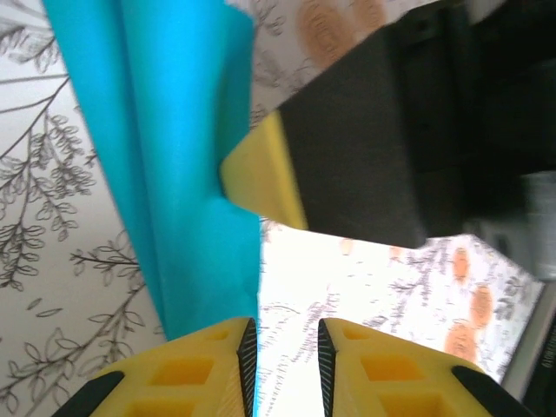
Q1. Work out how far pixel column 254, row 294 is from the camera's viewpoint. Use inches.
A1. 5.2in

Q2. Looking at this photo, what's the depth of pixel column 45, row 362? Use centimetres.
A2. 9.3cm

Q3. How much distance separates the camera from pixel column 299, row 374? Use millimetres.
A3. 141mm

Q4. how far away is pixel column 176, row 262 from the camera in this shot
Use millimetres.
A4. 113mm

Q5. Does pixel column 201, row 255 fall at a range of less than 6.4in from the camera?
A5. yes

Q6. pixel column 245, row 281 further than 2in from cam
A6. yes

